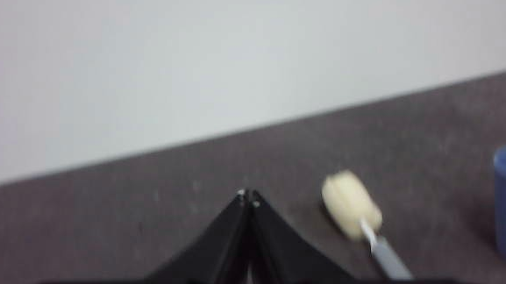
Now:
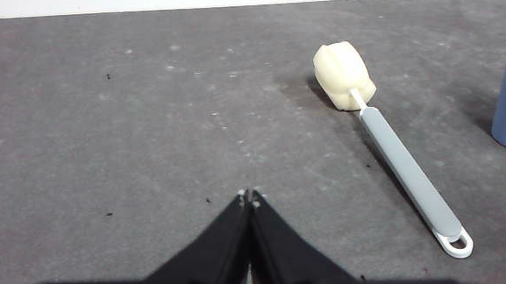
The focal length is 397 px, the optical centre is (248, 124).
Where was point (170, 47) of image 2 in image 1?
[192, 186]
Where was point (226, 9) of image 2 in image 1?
[238, 135]
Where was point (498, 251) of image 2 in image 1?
out of view
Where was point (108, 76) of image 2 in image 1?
[140, 227]
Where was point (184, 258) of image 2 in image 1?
on the gripper
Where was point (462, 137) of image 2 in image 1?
[470, 256]
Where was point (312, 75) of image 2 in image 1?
[323, 201]
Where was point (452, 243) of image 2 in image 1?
out of view
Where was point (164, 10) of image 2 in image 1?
[183, 144]
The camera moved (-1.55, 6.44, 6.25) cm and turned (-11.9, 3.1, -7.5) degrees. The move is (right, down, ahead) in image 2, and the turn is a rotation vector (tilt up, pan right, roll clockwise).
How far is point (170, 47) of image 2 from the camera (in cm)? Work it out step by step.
In image 1: (192, 186)
Lens distortion: small
With the camera's turn undone = (192, 186) rotated by (11.9, -3.1, 7.5) degrees = (168, 94)
Disparity in y = 94 − 47 = 47 px
Pixels from centre = 94 − 124 = -30 px
Depth = (focal length × move down − pixels from centre × move ahead) ÷ disparity = (397 × 6.44 − (-30) × 6.25) ÷ 47 = (2556.68 − (-187.5)) ÷ 47 = 2744.18 ÷ 47 = 58.4 cm
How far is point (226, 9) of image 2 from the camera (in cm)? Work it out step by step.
In image 1: (238, 135)
Lens distortion: small
With the camera's turn undone = (238, 135) rotated by (11.9, -3.1, 7.5) degrees = (220, 49)
Disparity in y = 49 − 9 = 40 px
Pixels from centre = 49 − 124 = -75 px
Depth = (focal length × move down − pixels from centre × move ahead) ÷ disparity = (397 × 6.44 − (-75) × 6.25) ÷ 40 = (2556.68 − (-468.75)) ÷ 40 = 3025.43 ÷ 40 = 75.6 cm
